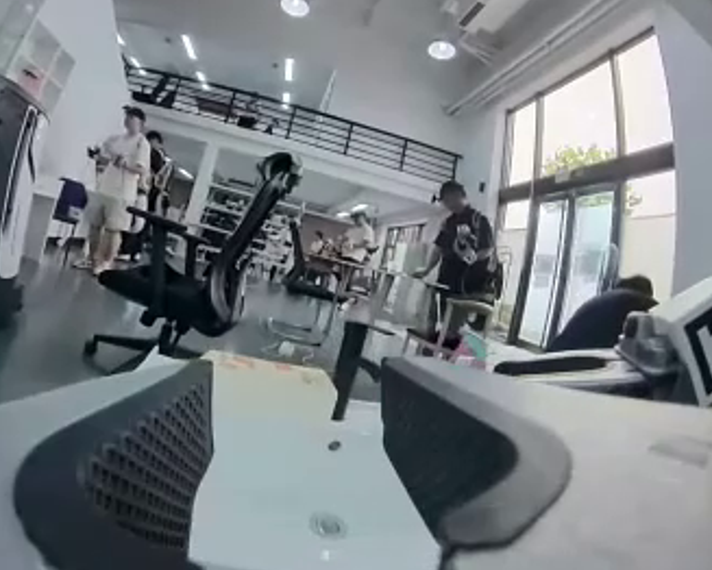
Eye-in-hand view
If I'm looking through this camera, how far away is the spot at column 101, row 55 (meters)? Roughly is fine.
It's about 2.3 m away.

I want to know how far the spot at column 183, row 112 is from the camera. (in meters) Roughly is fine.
Somewhere near 5.3 m.

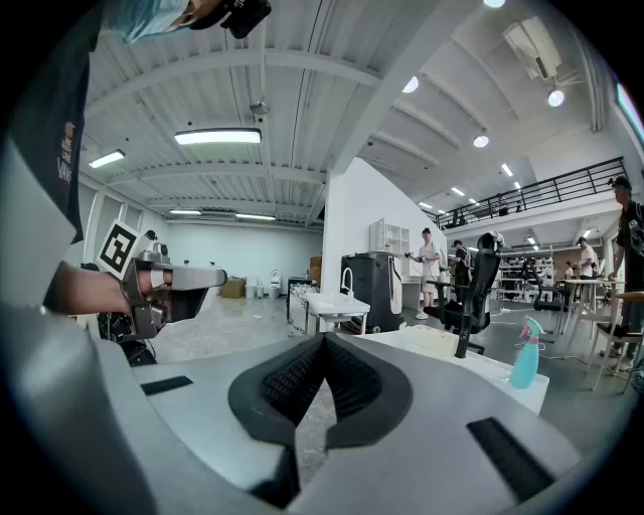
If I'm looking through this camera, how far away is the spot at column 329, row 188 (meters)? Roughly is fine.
It's about 2.2 m away.

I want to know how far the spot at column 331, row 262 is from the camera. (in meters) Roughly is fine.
Somewhere near 2.2 m.

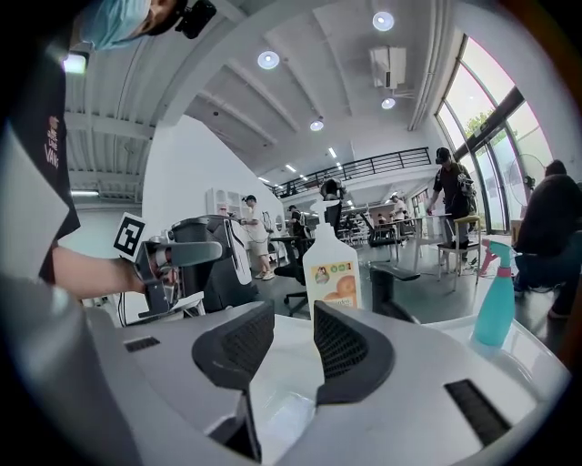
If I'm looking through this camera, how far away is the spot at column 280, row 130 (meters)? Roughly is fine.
It's about 5.7 m away.

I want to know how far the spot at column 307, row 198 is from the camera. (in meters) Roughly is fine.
Somewhere near 6.5 m.

